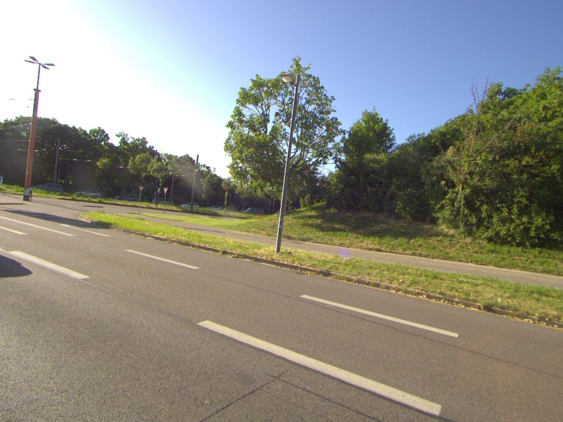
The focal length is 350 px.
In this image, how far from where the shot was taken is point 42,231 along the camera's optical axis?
12.1 metres

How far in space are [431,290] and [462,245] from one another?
8659 mm

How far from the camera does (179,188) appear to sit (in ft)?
257

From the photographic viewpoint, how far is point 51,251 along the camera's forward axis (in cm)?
848

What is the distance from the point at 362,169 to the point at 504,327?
1728 cm

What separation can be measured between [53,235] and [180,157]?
7024cm

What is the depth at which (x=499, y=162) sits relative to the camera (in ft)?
58.4

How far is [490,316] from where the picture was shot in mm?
7602

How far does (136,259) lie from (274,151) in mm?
14940

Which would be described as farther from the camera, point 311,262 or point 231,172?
point 231,172

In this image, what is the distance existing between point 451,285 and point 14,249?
11.1 meters

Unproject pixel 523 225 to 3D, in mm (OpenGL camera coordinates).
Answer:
(10875, -630, -15997)

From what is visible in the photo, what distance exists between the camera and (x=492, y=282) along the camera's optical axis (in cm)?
982

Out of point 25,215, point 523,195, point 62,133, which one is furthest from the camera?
point 62,133

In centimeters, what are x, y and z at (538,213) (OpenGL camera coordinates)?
(1143, -15, -1587)

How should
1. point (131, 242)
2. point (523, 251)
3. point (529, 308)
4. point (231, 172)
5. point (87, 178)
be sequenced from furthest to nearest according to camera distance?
point (87, 178) → point (231, 172) → point (523, 251) → point (131, 242) → point (529, 308)

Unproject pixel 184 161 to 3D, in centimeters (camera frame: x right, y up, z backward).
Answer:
(-2176, 1067, -7771)

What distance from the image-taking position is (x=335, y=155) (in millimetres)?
25789

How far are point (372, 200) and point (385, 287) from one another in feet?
44.3

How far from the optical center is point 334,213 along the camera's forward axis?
77.5ft

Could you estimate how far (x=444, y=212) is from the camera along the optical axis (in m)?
18.1

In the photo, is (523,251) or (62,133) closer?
(523,251)

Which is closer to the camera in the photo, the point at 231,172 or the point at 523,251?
the point at 523,251
